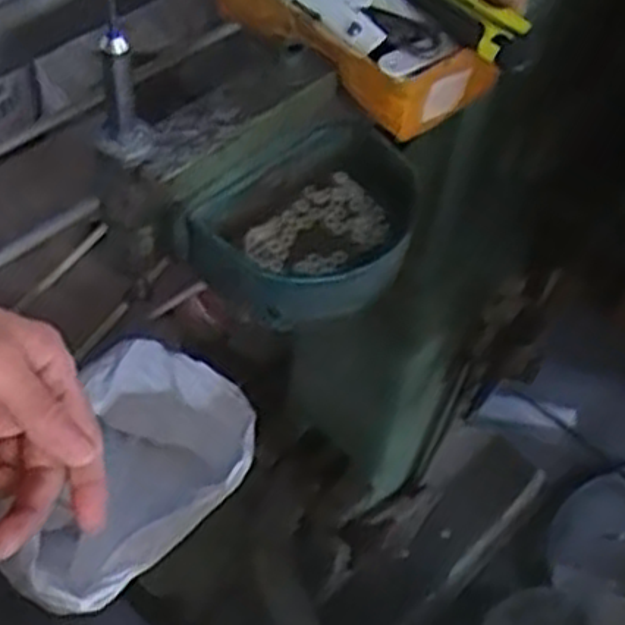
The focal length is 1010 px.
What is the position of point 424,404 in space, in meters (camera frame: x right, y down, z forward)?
(0.131, 0.107, 1.184)

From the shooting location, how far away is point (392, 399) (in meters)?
1.08

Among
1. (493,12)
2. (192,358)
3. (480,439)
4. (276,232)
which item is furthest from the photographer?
(480,439)

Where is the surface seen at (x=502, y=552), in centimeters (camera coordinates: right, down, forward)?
(28.6, 36.0, 152.7)

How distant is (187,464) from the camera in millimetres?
1380

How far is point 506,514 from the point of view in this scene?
1395 mm

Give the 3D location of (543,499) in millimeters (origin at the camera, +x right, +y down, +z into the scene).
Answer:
(355, 287, 1559)

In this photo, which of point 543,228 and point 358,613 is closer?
point 543,228

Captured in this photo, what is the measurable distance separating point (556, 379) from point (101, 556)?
0.79 metres

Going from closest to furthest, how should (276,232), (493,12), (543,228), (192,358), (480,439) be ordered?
(493,12), (276,232), (543,228), (192,358), (480,439)

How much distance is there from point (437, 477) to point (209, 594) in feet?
1.10

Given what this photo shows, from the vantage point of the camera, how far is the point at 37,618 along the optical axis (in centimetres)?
132.6

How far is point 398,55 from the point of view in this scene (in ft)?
2.07

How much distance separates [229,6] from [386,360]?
18.87 inches

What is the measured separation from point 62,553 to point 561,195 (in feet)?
2.46

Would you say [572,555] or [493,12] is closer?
[493,12]

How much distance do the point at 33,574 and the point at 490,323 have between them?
0.59 meters

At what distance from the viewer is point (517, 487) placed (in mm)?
1415

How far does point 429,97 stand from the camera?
64.1 centimetres

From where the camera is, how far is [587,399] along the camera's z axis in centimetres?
160.8

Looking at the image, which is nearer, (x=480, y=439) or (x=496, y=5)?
(x=496, y=5)

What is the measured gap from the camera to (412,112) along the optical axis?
0.64m

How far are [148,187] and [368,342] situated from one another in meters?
0.52
